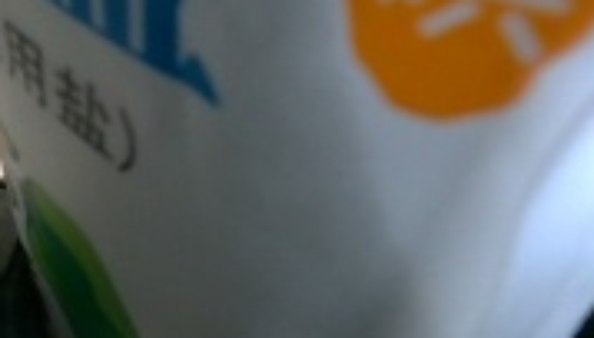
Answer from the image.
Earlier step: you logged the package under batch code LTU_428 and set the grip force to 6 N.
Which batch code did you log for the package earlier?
LTU_428
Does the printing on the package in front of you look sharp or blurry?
Slightly blurry
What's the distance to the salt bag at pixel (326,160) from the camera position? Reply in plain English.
Estimated at 4.9 cm.
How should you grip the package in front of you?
Gently but firmly, without puncturing it
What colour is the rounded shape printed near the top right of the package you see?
Orange
